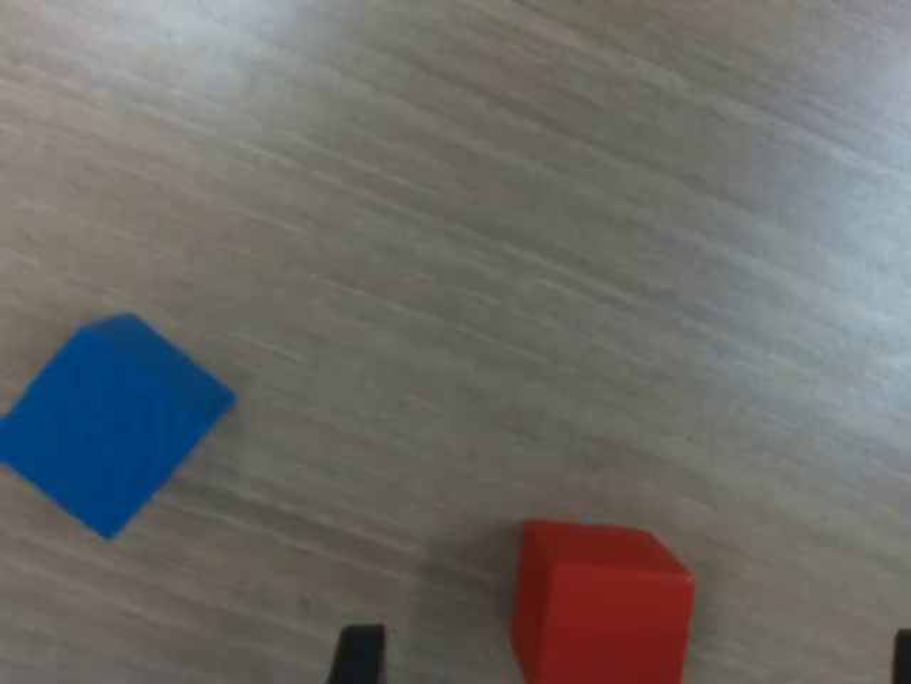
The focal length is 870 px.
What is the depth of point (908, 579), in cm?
18.2
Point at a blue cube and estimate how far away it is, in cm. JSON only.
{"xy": [121, 405], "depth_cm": 13.7}
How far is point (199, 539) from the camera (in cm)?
16.7
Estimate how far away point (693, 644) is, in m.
0.179
